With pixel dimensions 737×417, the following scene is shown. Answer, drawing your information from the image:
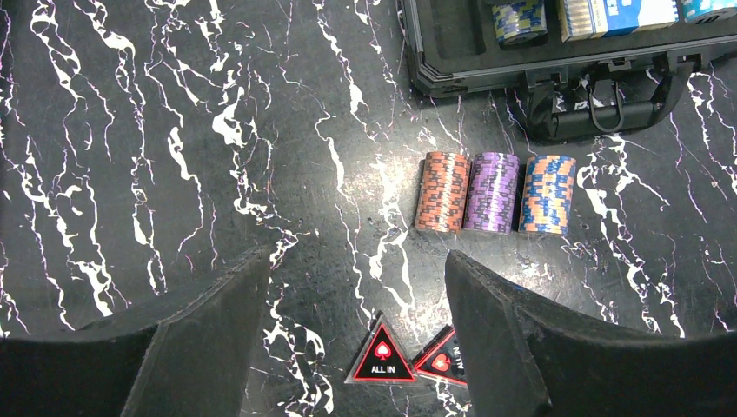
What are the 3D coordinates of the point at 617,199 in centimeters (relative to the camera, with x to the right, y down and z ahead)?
(24.4, -1.2, 35.5)

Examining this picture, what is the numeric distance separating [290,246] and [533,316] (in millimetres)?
291

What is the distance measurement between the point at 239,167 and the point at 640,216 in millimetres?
385

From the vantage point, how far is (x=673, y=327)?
0.348 metres

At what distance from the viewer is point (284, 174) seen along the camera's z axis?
35.7 cm

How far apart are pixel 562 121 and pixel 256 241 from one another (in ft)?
0.979

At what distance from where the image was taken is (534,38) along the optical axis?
1.022ft

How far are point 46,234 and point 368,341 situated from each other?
1.057ft

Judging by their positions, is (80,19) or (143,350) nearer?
(143,350)

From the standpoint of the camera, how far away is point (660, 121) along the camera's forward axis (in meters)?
0.342

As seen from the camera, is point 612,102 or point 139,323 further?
point 612,102

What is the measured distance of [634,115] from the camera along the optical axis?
334mm

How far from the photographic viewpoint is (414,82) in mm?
347

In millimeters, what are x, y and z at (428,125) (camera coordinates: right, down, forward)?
(63, -83, 359)

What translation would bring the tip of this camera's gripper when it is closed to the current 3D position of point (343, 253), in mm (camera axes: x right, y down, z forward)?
(-14, 21, 203)

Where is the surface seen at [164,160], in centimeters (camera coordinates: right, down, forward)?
(-18.9, -5.0, 35.8)

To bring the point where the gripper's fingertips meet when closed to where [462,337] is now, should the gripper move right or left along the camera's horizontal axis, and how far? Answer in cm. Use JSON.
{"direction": "right", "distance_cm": 3.6}

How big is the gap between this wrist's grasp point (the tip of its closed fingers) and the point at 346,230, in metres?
0.205

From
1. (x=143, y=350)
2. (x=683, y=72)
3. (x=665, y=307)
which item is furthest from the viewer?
(x=665, y=307)

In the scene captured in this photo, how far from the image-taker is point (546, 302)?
0.093 meters

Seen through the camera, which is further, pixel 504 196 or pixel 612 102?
pixel 612 102

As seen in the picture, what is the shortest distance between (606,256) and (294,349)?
0.306 metres

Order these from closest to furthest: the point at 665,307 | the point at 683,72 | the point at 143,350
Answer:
1. the point at 143,350
2. the point at 683,72
3. the point at 665,307

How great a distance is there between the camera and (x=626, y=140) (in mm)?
358

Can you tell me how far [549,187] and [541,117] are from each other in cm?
6.5

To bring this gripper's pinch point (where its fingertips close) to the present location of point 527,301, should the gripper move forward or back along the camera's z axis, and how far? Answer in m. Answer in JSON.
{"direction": "back", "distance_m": 0.058}

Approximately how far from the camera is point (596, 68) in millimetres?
315
